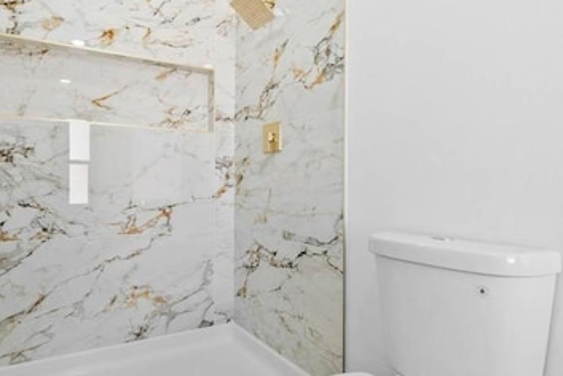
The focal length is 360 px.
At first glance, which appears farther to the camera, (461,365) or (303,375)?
(303,375)

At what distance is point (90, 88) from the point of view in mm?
1551

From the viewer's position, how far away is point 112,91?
63.4 inches

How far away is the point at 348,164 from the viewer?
1.38 meters

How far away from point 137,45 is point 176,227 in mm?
909

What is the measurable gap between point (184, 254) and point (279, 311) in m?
0.55

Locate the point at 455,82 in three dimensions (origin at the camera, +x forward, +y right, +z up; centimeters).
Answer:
(108, 45, 29)

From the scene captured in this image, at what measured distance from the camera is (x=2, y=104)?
1344 millimetres

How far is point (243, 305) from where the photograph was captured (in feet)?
6.26

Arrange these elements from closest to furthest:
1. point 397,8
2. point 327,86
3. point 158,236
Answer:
point 397,8 < point 327,86 < point 158,236

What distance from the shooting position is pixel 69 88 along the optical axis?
1.50 metres

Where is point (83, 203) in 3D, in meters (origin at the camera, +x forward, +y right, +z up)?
(1.49, -0.90, -0.07)

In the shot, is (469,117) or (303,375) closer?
(469,117)

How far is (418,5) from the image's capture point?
1165mm

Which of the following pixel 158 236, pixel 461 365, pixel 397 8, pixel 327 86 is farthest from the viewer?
pixel 158 236

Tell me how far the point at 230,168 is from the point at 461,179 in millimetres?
1159

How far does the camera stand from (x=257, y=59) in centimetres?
179

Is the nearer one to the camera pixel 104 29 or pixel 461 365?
pixel 461 365

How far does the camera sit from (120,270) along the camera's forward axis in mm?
1603

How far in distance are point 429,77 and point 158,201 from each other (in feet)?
4.07

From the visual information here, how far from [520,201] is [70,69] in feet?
5.57

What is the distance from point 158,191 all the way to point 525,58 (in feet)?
4.67

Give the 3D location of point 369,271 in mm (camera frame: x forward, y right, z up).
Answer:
(1305, 269, -279)
